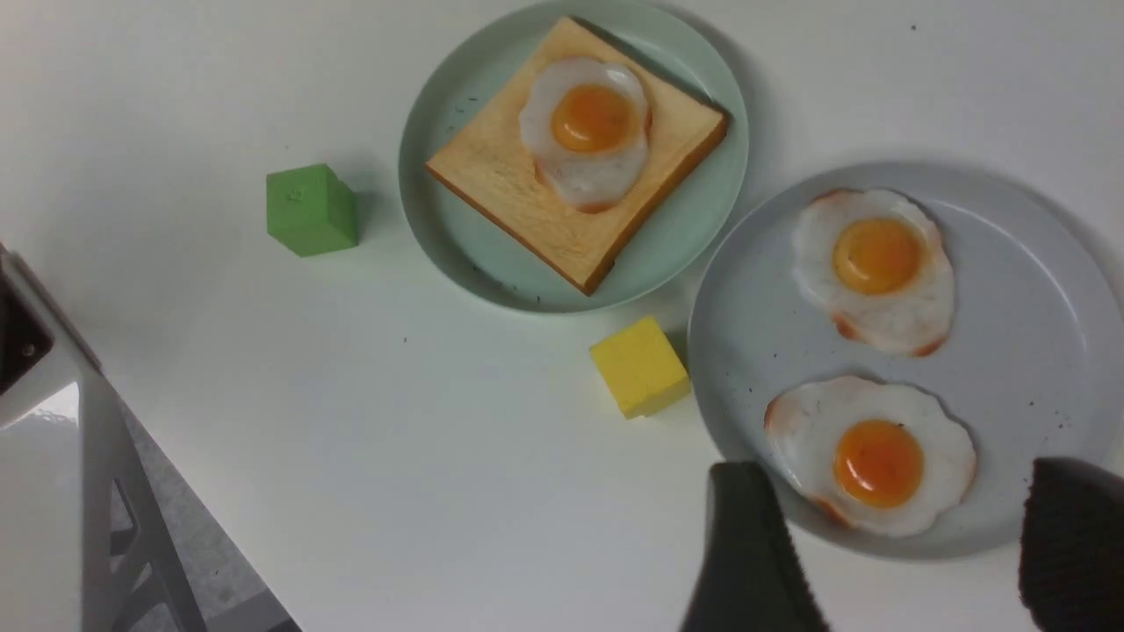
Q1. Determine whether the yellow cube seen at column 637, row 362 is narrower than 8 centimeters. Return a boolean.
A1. true

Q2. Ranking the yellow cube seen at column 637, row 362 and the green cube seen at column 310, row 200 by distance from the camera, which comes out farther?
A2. green cube

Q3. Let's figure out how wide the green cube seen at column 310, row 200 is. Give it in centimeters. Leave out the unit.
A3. 4.6

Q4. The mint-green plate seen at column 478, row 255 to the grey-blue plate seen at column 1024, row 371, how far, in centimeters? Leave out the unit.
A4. 27.4

